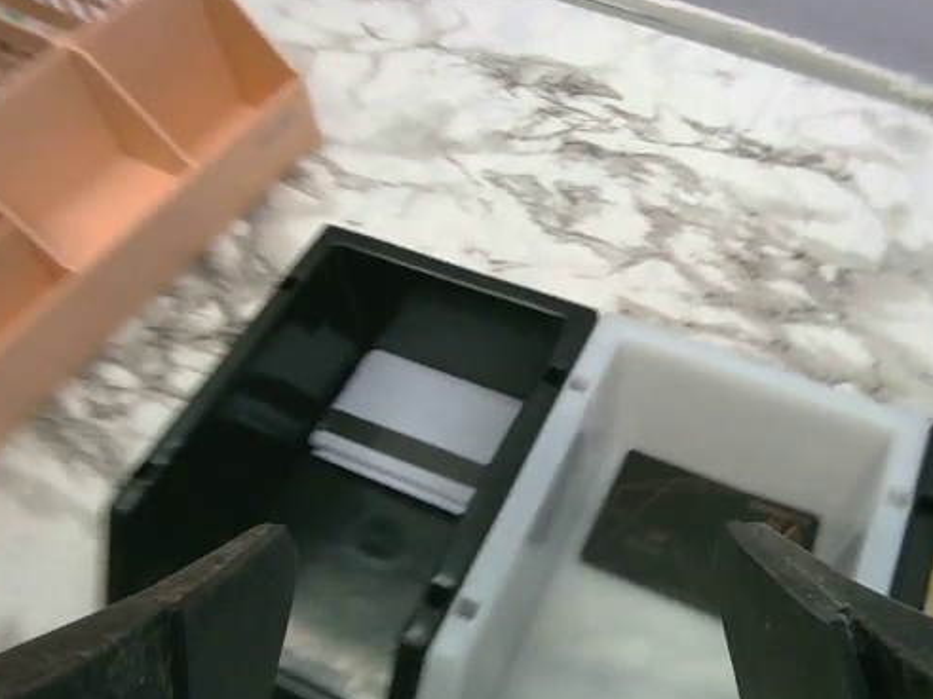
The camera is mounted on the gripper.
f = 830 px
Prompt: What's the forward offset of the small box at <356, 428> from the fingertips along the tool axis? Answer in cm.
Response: 15.5 cm.

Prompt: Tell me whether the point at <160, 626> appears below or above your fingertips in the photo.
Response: Below.

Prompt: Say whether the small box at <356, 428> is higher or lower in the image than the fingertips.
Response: Higher.

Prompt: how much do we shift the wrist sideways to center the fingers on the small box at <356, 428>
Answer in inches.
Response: 2.9 in to the left.

